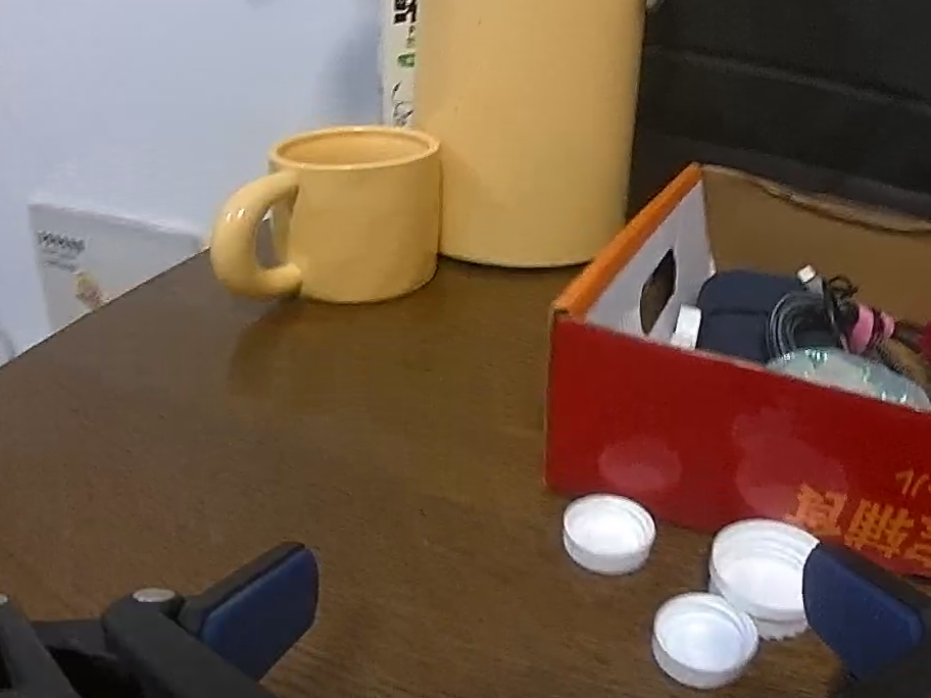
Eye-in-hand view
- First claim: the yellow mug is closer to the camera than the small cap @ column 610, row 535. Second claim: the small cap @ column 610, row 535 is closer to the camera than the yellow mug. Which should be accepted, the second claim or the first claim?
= the second claim
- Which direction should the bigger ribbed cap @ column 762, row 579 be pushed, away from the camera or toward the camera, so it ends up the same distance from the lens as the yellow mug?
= away from the camera
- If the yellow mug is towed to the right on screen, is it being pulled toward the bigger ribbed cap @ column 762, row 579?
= yes
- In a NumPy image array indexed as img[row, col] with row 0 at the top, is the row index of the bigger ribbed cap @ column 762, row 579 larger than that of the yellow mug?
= yes
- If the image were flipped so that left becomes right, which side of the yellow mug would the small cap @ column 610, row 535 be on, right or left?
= left
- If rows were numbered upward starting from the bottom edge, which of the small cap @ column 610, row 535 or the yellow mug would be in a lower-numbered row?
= the small cap
